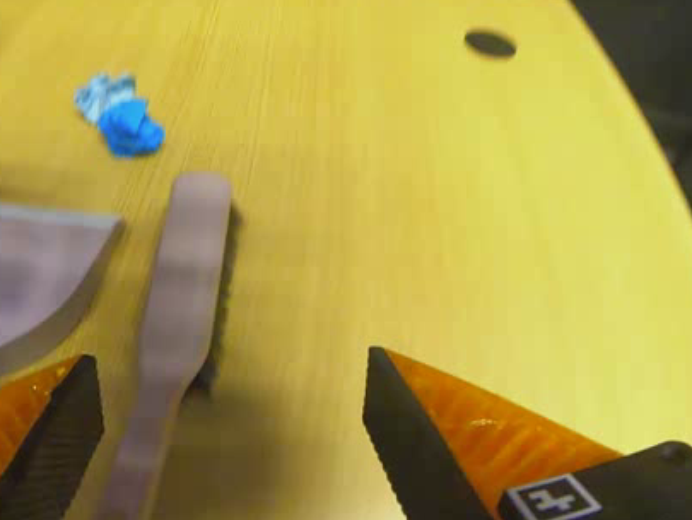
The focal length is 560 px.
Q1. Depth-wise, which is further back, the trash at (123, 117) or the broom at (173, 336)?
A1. trash

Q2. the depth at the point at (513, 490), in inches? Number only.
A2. 3.6

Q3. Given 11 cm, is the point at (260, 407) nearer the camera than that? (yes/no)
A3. no

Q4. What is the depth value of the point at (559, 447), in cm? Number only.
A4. 10.8

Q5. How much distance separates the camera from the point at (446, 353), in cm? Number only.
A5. 30.5

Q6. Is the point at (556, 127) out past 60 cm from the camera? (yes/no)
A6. no

